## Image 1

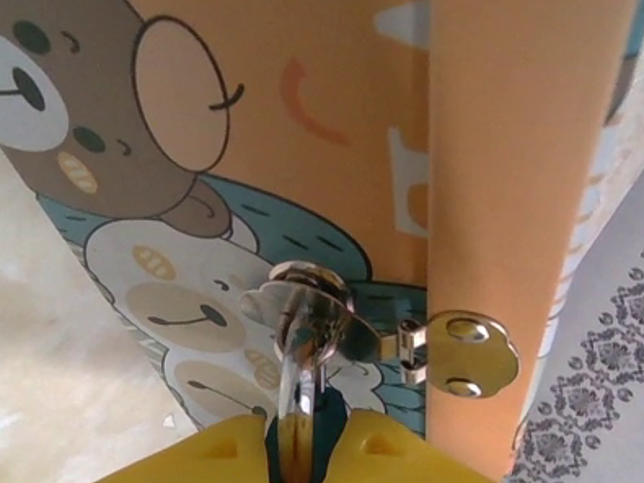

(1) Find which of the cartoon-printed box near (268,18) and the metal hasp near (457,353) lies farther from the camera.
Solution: the metal hasp
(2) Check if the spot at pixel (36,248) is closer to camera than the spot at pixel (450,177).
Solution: no
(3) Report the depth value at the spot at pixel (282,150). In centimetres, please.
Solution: about 7.3 centimeters
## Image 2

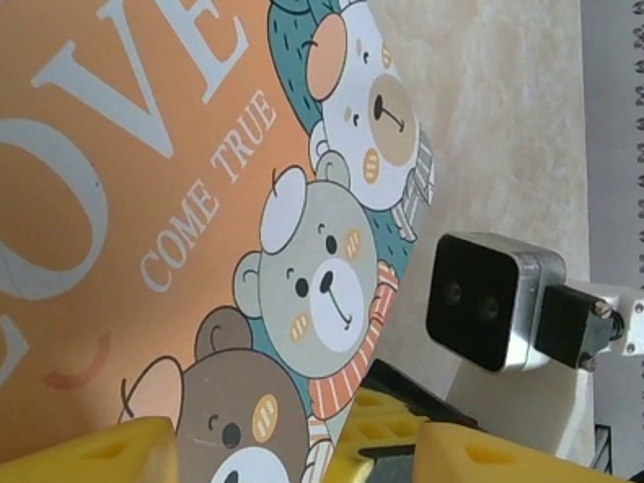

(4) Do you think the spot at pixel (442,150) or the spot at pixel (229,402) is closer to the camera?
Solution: the spot at pixel (229,402)
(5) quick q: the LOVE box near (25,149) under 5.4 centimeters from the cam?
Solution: no
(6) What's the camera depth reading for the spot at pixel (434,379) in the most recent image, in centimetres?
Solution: about 36.5 centimeters
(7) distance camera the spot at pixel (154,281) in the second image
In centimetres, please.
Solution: about 10.2 centimeters
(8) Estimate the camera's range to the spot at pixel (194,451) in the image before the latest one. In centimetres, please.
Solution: about 8.0 centimeters
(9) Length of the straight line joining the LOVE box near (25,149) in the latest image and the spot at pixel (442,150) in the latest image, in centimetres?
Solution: about 30.7 centimeters
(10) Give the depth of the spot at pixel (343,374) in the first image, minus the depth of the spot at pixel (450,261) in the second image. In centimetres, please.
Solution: -12.0 centimeters
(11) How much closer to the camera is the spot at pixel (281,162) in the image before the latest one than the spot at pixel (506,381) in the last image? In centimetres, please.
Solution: 15.0 centimeters
